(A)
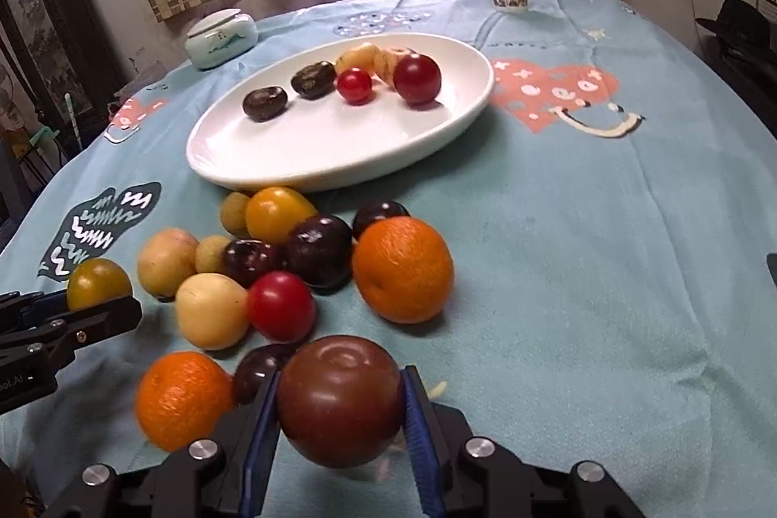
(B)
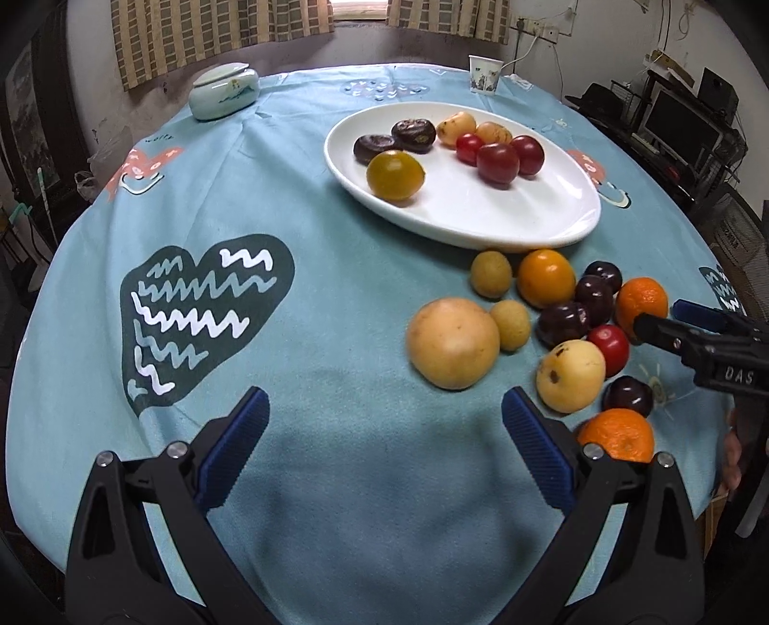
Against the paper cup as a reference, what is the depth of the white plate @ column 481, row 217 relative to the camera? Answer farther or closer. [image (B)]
closer
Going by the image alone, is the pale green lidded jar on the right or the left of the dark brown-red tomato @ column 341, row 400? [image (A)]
left
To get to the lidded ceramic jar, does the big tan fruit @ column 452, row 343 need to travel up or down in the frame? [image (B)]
up
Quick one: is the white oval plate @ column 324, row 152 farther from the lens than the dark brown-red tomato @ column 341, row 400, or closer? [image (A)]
farther
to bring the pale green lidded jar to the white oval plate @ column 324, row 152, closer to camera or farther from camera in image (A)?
closer
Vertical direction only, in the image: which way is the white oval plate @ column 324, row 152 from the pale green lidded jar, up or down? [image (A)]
down
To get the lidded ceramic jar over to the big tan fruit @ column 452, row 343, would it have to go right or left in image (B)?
right
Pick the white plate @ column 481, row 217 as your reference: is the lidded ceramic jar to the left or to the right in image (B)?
left
